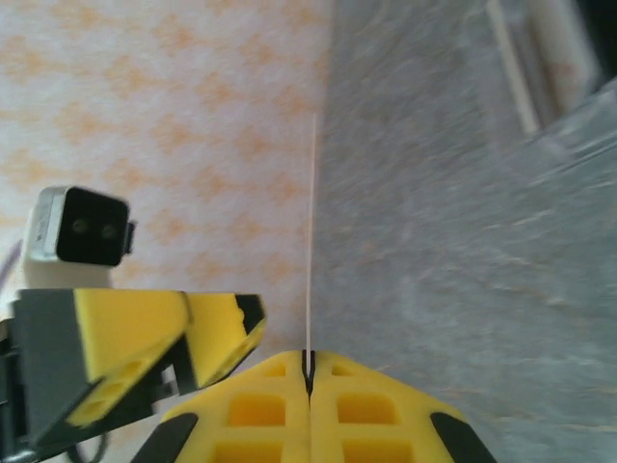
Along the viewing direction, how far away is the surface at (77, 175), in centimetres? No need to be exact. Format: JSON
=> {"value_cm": 53}
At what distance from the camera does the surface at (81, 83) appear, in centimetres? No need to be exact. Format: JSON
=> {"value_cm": 52}
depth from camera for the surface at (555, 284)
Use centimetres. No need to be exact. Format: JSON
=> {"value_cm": 23}
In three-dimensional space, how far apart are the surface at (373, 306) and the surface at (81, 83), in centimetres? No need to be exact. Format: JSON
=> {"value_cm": 49}
